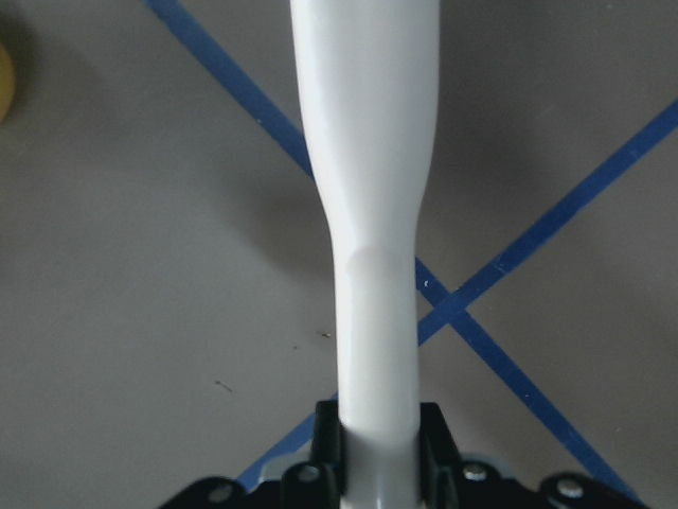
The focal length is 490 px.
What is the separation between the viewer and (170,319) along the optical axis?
21.8 centimetres

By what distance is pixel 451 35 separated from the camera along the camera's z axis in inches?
7.50

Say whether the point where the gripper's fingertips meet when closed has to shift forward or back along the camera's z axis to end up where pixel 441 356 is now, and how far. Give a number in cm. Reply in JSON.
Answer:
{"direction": "forward", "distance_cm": 7.0}

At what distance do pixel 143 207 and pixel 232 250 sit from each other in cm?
4.0

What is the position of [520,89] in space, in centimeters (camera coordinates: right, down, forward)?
(7.1, -6.5, 19.7)

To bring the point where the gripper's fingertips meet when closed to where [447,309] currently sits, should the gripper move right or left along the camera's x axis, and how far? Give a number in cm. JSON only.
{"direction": "right", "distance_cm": 3.6}

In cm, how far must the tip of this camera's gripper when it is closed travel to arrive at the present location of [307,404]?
8.0

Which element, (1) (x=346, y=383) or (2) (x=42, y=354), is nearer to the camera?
(1) (x=346, y=383)

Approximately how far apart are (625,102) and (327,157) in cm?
14.4

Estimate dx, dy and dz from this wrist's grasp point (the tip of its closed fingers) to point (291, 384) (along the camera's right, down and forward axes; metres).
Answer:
(-0.036, 0.003, 0.071)

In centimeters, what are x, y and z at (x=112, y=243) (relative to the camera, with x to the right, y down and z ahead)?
(-9.8, -0.3, 20.7)

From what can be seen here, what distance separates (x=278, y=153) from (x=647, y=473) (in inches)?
9.76

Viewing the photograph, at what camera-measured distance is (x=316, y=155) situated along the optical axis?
13.4 cm

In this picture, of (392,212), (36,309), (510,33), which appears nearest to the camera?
(392,212)

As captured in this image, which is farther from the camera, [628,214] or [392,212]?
[628,214]

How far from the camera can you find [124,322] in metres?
0.217

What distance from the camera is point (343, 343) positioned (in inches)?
5.38

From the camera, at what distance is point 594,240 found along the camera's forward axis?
0.711ft

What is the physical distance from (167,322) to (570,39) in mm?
206

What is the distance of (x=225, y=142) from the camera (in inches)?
7.78

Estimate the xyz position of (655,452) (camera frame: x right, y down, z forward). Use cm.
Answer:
(15.9, 10.3, 25.0)

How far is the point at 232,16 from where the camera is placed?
184 mm

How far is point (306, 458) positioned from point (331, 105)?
0.093 m

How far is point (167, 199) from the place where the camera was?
0.666ft

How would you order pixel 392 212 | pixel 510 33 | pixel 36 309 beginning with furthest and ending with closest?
pixel 36 309 > pixel 510 33 > pixel 392 212

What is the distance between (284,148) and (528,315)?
0.436ft
